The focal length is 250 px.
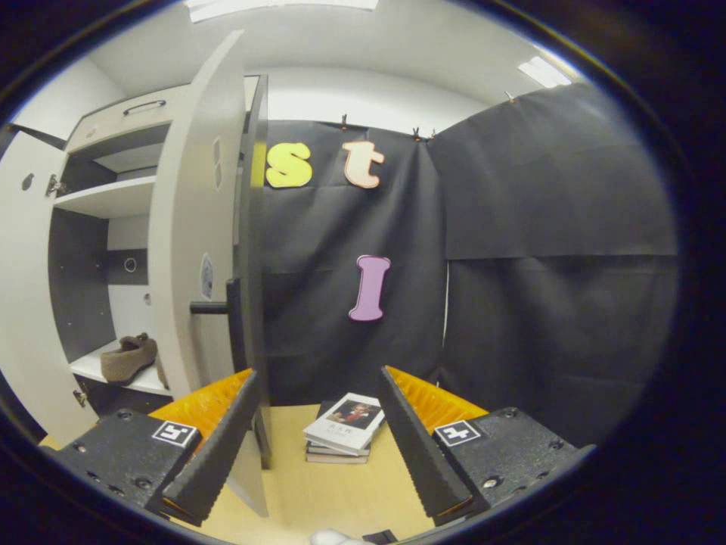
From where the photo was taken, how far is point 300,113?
93.5 cm

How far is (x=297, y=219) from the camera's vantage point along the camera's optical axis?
0.906 metres

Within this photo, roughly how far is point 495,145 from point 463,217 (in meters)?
0.390

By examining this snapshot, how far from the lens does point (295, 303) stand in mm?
889

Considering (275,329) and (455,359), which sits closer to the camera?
(275,329)

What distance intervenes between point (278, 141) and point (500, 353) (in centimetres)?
134.5

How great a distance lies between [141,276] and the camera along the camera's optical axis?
0.479m

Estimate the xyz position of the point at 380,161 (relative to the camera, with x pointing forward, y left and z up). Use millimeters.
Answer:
(1040, -107, 591)

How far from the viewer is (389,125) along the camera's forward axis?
108.5 cm

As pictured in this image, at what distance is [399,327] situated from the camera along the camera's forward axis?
1.030 meters

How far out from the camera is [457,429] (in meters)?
0.073

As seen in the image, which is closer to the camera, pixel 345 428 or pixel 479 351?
pixel 345 428

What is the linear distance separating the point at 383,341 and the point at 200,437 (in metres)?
1.001

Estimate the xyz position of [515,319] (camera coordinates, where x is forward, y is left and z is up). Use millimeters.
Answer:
(718, -548, -178)

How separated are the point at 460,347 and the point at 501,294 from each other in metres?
0.343

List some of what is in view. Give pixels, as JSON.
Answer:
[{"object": "light wood floor", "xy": [314, 492]}]

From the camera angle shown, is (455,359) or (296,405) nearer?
(296,405)

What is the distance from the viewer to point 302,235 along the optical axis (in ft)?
2.969
